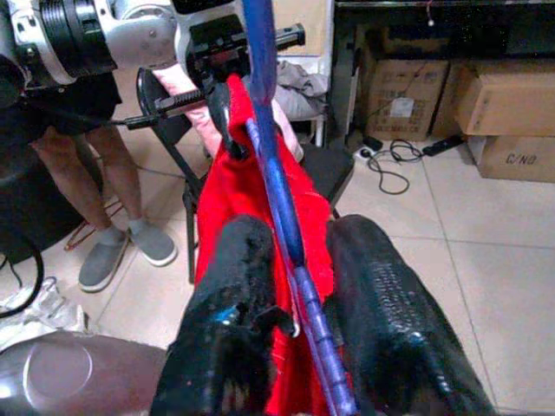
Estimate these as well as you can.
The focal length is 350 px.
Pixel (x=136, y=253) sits 48.9in from the camera.
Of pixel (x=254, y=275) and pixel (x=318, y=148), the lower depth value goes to pixel (x=254, y=275).
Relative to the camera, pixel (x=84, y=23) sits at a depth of 10.5in.
